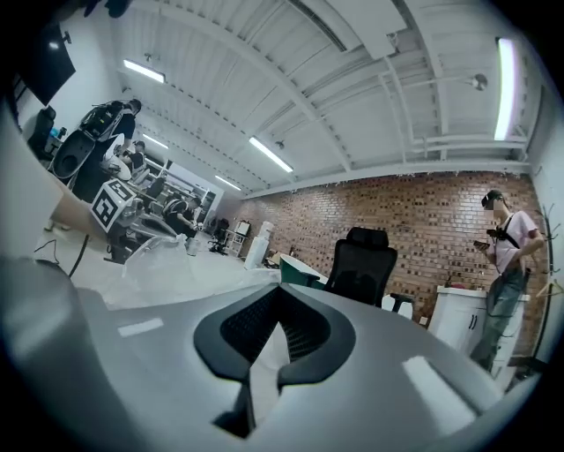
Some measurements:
**Question:** Now determine: the bag at (167, 261) or the spot at (387, 252), which is farther from the camera?
**Answer:** spot at (387, 252)

**Question:** depth check: the spot at (292, 127) vs the spot at (196, 139), which is farther
**Answer:** spot at (196, 139)

**Question:** How far from the camera would you say the spot at (295, 110) is in metres? Number only.
**Answer:** 1.89

